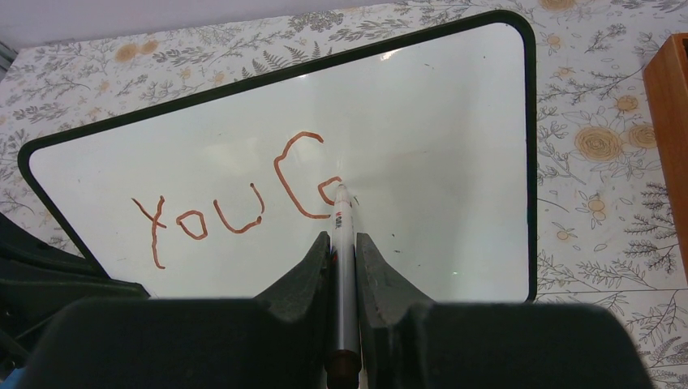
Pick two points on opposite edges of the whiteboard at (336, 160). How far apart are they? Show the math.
Actual size: about 29.3 cm
Endpoints: (27, 165), (527, 158)
Size in pixels = sqrt((527 - 27)^2 + (165 - 158)^2) = 500 px
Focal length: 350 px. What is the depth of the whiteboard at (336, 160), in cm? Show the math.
Depth = focal length * actual size / size in pixels = 350 * 29.3 / 500 = 20.5 cm
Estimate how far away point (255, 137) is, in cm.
19.9
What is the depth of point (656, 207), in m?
0.30
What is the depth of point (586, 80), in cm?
36.4
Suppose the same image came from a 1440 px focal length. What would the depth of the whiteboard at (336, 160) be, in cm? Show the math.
Depth = focal length * actual size / size in pixels = 1440 * 29.3 / 500 = 84.4 cm
